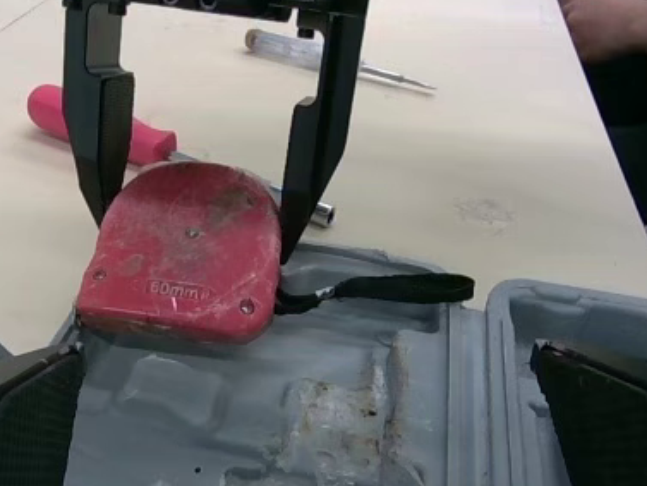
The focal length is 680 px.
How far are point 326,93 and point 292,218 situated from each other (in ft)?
0.133

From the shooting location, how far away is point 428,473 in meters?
0.177

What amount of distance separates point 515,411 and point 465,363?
25mm

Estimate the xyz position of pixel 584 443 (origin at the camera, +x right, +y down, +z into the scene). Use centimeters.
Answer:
(3.4, 2.7, 9.0)

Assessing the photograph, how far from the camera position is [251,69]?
1.453 ft

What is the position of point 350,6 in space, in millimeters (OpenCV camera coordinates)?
(7, -64, 191)

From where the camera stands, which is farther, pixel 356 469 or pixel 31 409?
pixel 356 469

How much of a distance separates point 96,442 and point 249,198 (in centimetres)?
8.8

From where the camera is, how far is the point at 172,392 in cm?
19.0

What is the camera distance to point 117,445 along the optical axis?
17.4 centimetres

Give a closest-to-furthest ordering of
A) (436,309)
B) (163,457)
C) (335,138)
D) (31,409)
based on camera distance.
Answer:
(31,409) < (163,457) < (335,138) < (436,309)

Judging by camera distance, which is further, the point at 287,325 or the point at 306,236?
the point at 306,236

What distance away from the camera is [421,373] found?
207mm

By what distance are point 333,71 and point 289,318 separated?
0.080 meters

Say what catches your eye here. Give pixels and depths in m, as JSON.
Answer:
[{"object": "pink-handled screwdriver", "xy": [151, 145], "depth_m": 0.325}]

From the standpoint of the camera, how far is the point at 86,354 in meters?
0.197

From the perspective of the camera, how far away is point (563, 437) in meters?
0.096

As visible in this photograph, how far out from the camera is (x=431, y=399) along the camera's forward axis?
19.8 centimetres
